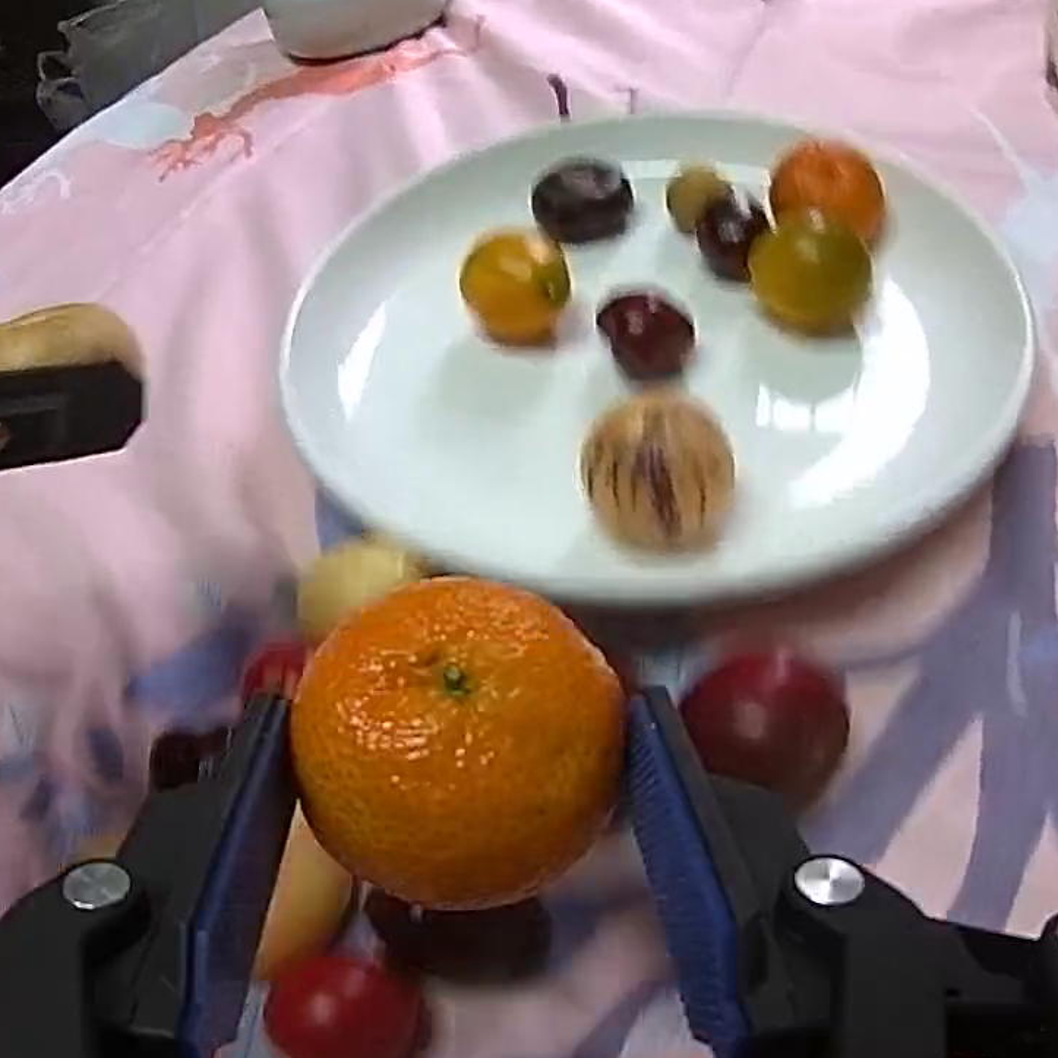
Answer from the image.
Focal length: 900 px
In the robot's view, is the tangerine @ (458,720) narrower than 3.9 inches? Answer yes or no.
Yes.
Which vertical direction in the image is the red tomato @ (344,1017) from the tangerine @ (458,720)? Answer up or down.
down
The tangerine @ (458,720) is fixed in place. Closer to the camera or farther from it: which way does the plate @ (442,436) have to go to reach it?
closer
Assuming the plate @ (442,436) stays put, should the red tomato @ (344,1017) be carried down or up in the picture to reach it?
up
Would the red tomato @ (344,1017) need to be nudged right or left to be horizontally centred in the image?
right
